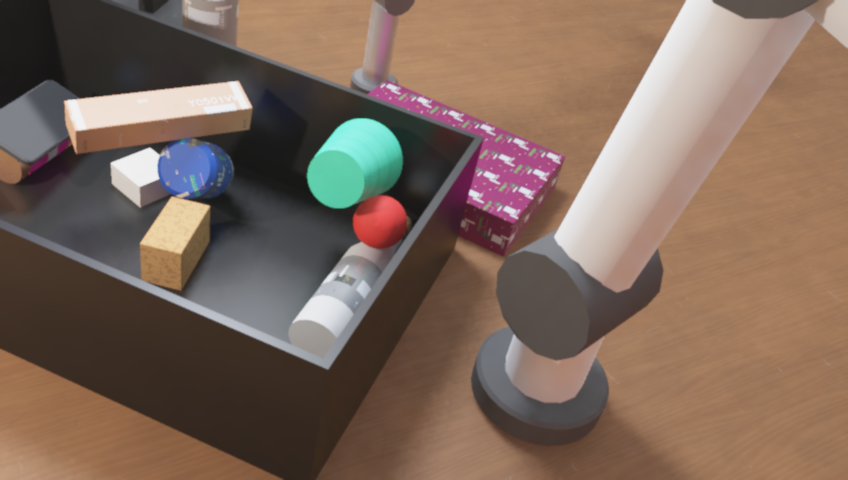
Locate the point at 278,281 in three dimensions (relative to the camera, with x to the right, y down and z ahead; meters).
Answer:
(-0.166, 0.047, 0.994)

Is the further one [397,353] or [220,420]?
[397,353]

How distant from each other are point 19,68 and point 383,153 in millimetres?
511

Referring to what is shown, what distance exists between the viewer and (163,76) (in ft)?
3.629

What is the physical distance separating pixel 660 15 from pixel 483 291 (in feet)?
3.251

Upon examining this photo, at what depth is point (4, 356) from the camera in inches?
33.56

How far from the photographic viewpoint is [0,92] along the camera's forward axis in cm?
109.1

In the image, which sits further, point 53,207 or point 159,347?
point 53,207

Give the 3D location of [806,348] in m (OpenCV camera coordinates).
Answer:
(0.472, 0.134, 1.072)

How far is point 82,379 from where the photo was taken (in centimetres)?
83.4

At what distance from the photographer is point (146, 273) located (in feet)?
3.111

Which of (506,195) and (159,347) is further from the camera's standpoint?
(506,195)

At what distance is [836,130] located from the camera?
153.0 centimetres

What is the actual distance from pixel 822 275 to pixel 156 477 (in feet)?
2.968

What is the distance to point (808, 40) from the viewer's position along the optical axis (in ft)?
5.967

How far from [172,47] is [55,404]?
46.9 centimetres

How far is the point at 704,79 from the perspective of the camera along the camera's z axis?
2.033ft
